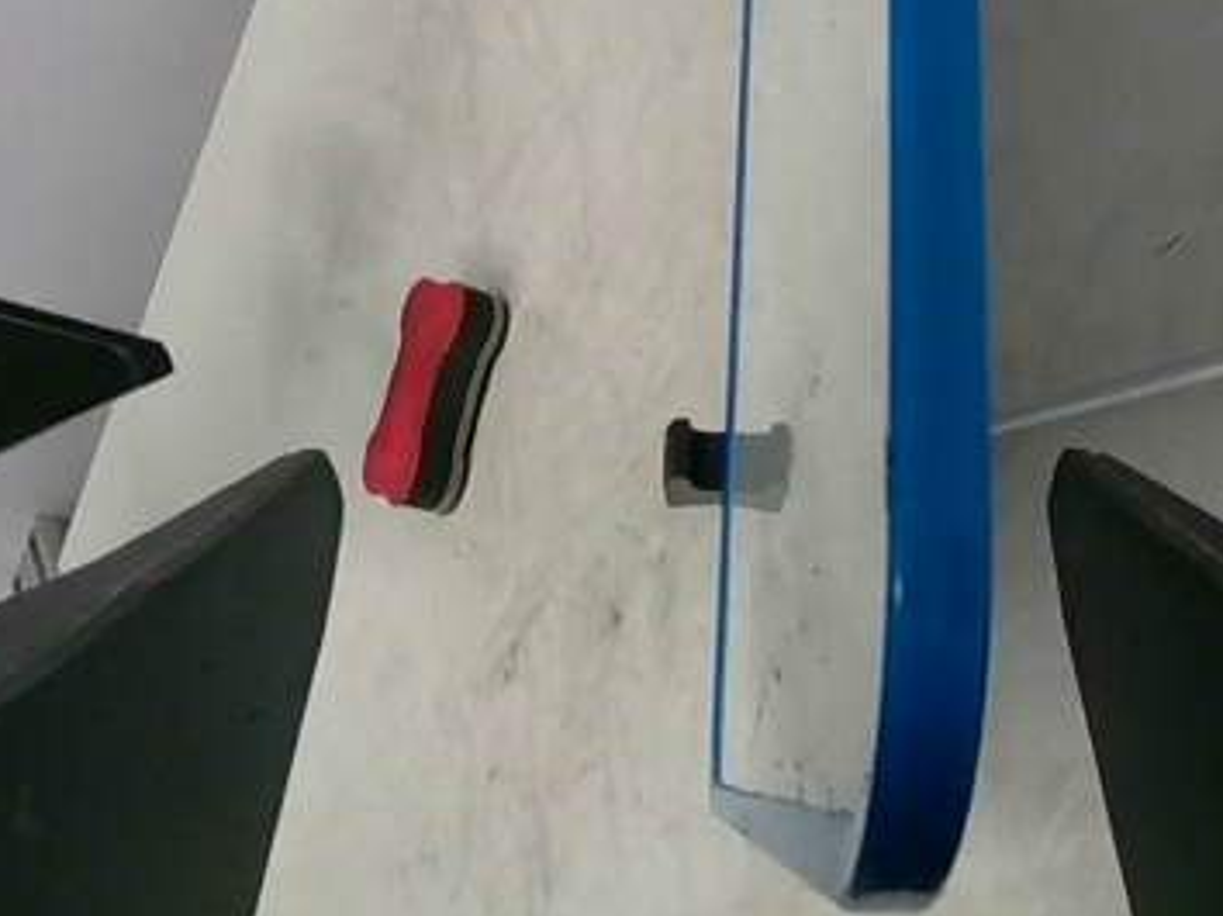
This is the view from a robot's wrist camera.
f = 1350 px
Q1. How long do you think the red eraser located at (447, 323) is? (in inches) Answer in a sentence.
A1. The actual length of the red eraser located at (447, 323) is close to 2.8 in.

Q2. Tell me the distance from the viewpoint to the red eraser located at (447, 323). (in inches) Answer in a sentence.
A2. The range from the camera to the red eraser located at (447, 323) is 16.5 in.

